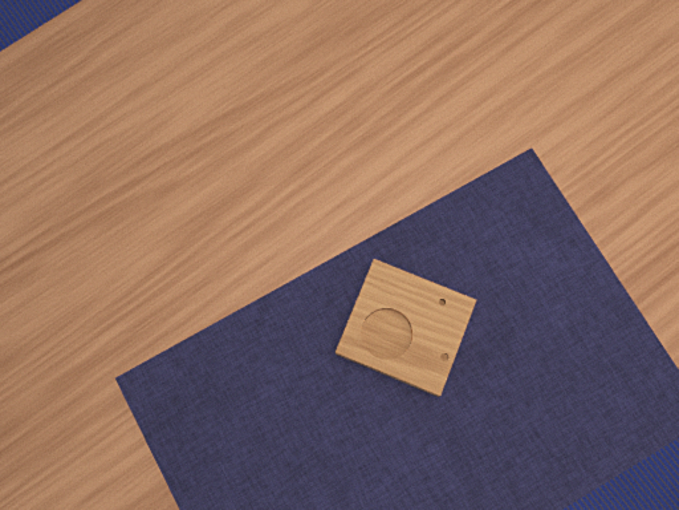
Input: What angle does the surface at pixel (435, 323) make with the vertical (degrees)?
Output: 90
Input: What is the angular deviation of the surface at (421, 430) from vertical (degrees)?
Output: 90
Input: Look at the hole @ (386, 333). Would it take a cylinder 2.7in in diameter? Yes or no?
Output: no
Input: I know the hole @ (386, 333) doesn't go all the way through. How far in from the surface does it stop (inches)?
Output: 0.4
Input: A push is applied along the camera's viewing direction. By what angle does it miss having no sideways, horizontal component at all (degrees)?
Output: 13
